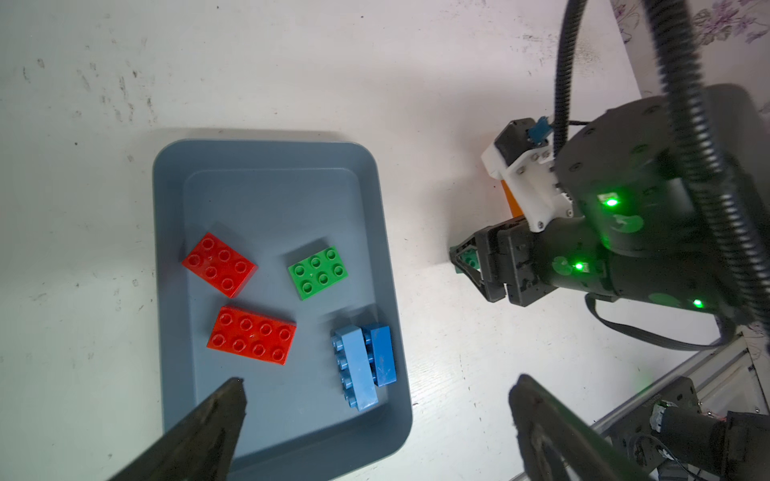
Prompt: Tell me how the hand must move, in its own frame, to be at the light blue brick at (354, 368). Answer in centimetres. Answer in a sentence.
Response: You'd move 2.3 cm to the left, 11.8 cm down and 10.1 cm forward.

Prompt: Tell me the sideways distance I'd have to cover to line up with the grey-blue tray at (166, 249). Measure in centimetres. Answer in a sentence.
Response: The arm's lateral step to align the jaws with the grey-blue tray at (166, 249) is 16.7 cm to the left.

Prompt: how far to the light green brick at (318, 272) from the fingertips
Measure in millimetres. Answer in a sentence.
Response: Distance from the claw tips to the light green brick at (318, 272) is estimated at 169 mm.

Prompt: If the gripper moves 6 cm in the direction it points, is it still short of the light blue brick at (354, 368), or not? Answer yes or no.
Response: yes

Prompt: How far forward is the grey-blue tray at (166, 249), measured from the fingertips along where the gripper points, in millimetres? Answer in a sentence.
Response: The remaining forward travel before the fingers are even with the grey-blue tray at (166, 249) is 122 mm.

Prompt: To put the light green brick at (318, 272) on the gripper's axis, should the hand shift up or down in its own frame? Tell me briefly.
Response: Move the gripper down.

